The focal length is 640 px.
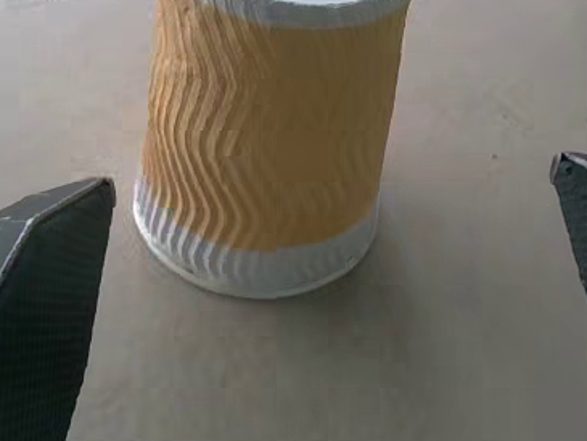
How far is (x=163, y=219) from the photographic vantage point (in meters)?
0.15

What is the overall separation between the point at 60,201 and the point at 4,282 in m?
0.02

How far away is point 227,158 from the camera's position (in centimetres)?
13.7

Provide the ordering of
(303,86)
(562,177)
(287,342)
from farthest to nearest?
(287,342)
(303,86)
(562,177)

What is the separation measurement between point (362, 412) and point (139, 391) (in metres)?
0.05

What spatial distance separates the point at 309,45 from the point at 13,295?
76 millimetres

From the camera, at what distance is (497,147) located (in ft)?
0.67

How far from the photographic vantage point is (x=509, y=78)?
0.23 m

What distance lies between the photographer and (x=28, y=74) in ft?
0.62

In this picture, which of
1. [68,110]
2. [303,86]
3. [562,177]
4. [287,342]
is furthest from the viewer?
[68,110]

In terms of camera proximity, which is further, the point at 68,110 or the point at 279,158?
the point at 68,110

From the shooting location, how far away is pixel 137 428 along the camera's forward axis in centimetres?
13.5

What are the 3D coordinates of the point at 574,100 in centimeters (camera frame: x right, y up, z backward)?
(10.2, 4.4, -23.0)

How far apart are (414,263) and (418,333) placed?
2.1cm

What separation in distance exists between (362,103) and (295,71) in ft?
0.06

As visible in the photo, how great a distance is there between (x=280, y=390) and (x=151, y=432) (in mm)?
28

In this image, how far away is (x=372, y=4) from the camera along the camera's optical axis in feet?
0.40

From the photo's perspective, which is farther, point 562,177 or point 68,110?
point 68,110

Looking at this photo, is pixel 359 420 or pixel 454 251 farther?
pixel 454 251

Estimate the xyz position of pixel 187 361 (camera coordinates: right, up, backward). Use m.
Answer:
(-0.024, -0.031, -0.146)

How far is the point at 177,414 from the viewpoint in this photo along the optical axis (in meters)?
0.14

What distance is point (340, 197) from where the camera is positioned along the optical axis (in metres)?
0.15

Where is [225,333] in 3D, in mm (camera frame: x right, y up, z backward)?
(-16, -26, -152)
